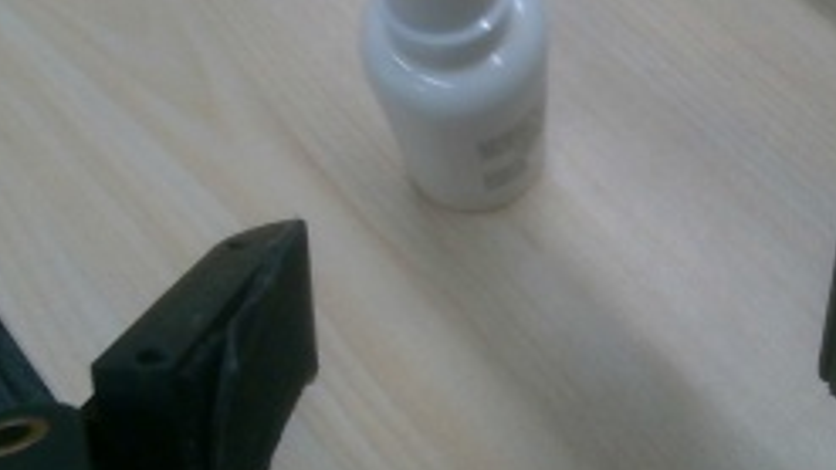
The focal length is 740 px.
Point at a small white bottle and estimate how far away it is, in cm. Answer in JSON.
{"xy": [455, 35], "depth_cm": 10.2}
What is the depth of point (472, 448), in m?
0.144
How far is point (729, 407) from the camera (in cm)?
14.4
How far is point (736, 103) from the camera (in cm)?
16.4
